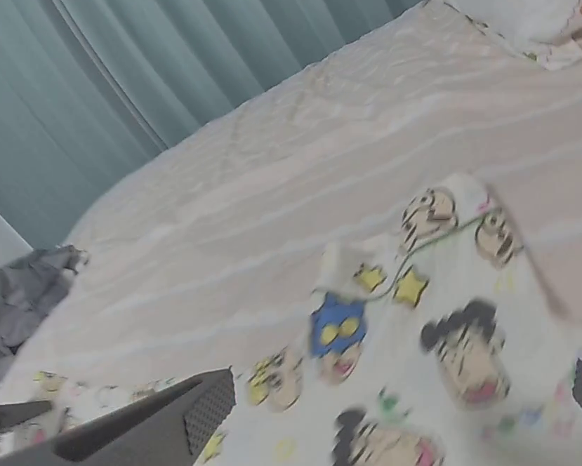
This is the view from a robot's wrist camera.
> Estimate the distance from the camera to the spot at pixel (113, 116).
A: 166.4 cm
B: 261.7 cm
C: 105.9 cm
A: 166.4 cm
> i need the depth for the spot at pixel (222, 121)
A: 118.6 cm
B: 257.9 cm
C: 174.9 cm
A: 118.6 cm
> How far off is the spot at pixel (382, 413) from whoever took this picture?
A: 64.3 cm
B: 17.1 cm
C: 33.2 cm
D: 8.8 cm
B: 17.1 cm
